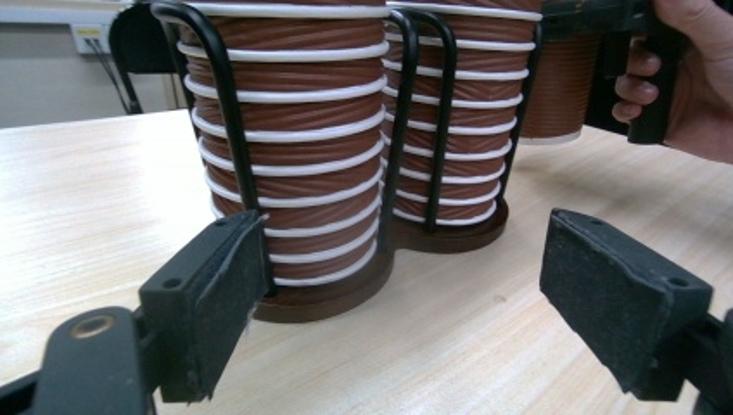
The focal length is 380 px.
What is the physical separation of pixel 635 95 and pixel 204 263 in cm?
32.4

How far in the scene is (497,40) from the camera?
0.183 meters

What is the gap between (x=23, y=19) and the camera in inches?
41.64

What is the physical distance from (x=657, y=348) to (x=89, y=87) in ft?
5.066

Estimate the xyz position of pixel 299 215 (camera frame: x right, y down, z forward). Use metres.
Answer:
(-0.028, 0.003, 0.159)

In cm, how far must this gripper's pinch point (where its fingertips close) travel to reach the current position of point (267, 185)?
6.5

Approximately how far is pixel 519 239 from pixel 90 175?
330mm

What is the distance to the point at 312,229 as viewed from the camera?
16.3cm

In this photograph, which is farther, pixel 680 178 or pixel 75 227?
pixel 680 178

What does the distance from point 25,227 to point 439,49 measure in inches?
10.61

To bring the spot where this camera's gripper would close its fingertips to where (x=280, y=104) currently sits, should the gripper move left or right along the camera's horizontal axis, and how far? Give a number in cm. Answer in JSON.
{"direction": "left", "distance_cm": 4.1}

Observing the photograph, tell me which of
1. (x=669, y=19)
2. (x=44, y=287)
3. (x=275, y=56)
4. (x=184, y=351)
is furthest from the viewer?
(x=669, y=19)

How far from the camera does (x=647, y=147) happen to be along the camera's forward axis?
1.407ft

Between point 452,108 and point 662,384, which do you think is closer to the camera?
point 662,384

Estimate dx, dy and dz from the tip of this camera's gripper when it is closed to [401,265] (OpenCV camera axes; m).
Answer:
(0.011, 0.026, 0.104)

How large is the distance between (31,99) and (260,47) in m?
1.441

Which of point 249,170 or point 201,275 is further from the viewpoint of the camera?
point 249,170

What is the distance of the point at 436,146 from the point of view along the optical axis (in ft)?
0.658

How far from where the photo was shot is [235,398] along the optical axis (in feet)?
0.463

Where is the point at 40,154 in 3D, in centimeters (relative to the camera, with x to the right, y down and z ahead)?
(-29.0, -4.7, 33.1)

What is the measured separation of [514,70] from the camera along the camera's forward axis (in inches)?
7.68

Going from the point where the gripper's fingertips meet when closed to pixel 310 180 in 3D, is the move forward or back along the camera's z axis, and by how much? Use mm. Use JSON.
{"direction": "forward", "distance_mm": 39}

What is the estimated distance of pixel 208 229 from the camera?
8.7cm

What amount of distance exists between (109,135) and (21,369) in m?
0.305

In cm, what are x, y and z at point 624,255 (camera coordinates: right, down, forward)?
(5.1, 0.9, 7.4)

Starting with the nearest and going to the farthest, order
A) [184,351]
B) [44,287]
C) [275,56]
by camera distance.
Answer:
[184,351], [275,56], [44,287]

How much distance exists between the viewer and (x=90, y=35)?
3.781 ft
